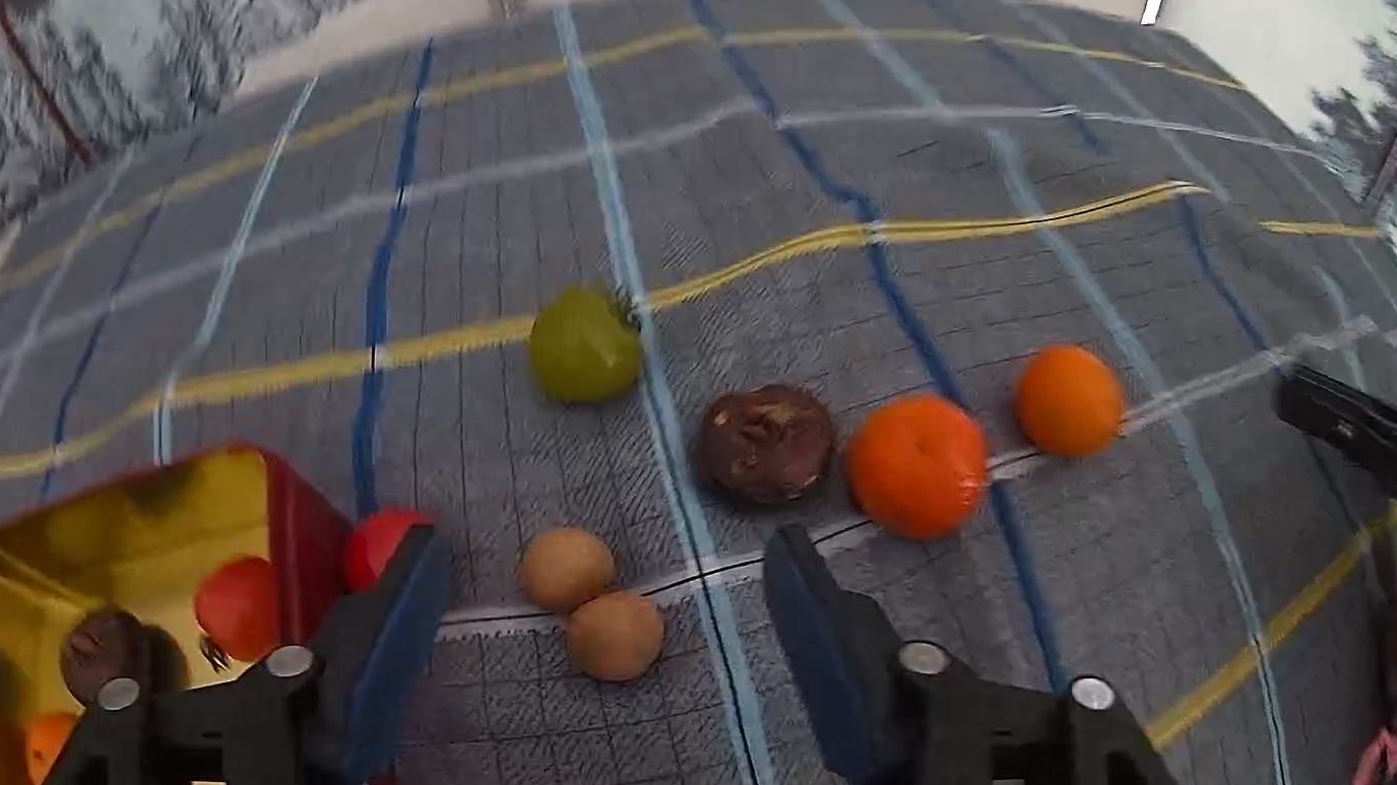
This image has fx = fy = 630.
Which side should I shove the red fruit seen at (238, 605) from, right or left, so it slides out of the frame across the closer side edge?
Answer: right
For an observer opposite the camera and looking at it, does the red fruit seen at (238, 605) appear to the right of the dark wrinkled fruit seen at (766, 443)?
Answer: yes
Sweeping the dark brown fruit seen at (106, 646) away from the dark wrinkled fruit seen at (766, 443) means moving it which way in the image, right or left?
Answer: left
